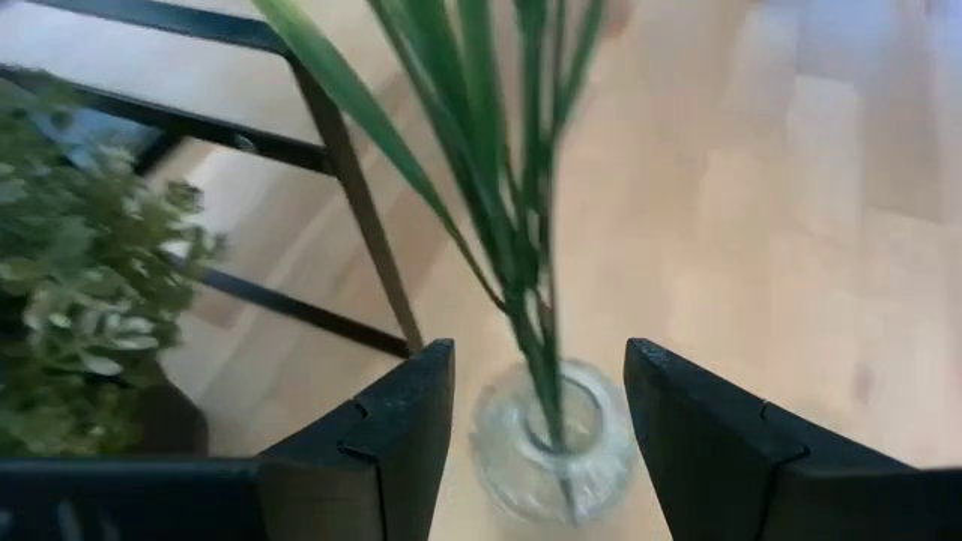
> Along the approach direction, how far is the potted plant at (95, 284) past the fingertips? Give it in cm.
Something like 1.8 centimeters.
> If the end effector should aim straight at the potted plant at (95, 284), what in-plane move is needed? Give it in cm.
Move the gripper 11.0 centimeters to the left and 1.1 centimeters up.
